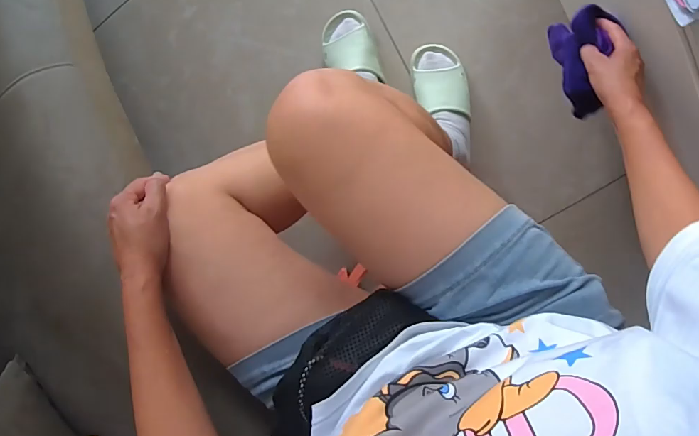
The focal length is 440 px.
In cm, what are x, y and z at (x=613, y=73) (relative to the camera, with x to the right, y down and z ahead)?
(28.2, -15.5, 39.2)

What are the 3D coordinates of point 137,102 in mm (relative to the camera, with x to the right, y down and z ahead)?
(-443, -212, 796)

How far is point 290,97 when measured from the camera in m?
0.355

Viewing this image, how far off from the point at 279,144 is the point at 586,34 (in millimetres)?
376

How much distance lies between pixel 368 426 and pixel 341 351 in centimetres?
11.4

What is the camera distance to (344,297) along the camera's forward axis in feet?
1.636

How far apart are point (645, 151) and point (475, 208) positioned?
0.184m

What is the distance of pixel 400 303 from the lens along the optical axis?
404mm

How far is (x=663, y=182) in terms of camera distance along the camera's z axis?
32.1 centimetres

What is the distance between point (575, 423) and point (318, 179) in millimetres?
254

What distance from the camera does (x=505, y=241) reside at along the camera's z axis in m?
0.364

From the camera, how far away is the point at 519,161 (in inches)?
30.17

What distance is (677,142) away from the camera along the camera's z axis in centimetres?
42.5

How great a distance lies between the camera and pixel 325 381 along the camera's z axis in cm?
36.2

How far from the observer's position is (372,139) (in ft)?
1.089

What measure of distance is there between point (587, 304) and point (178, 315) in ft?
1.358

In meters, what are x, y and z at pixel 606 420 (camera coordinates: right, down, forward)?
(0.121, 0.108, 0.176)
